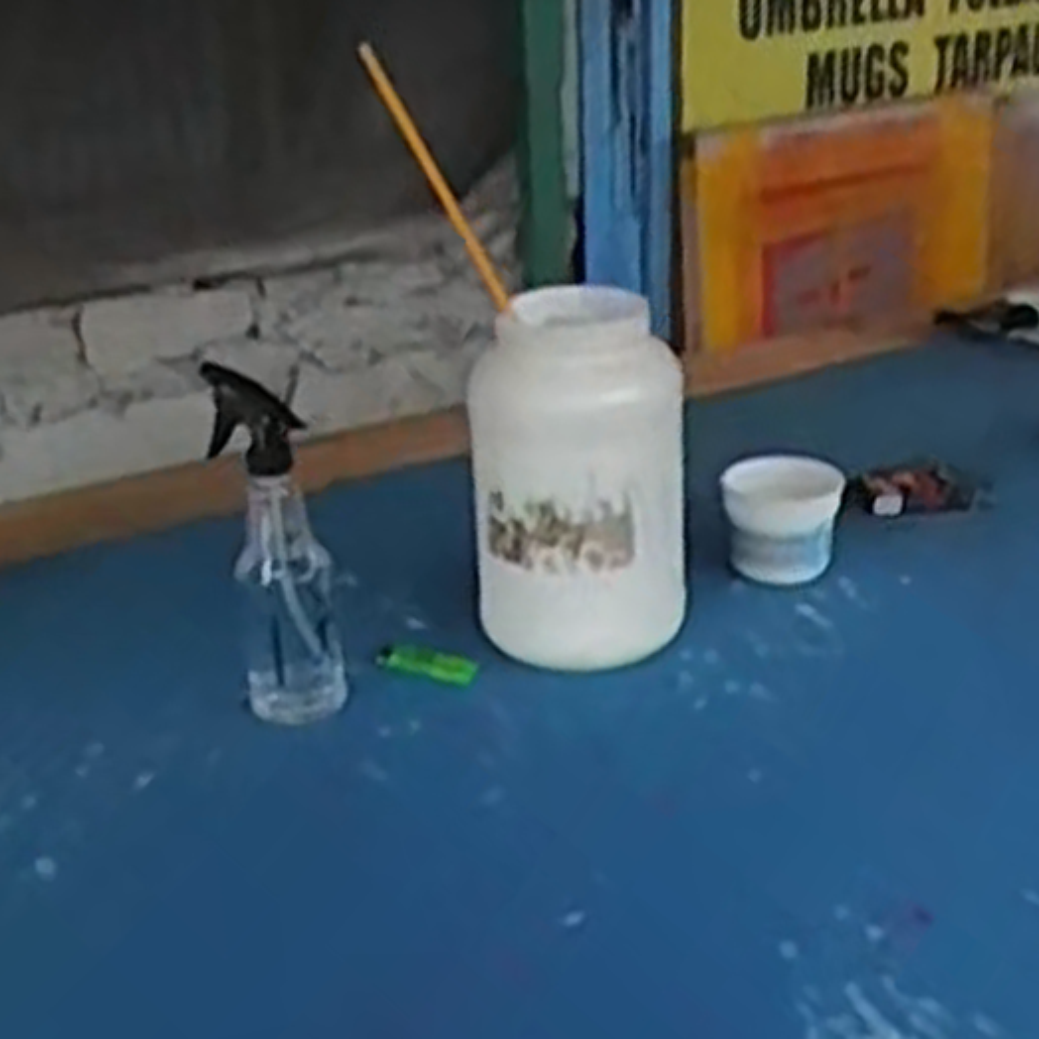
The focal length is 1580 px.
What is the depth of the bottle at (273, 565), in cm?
109.6
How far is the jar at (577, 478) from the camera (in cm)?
115.4
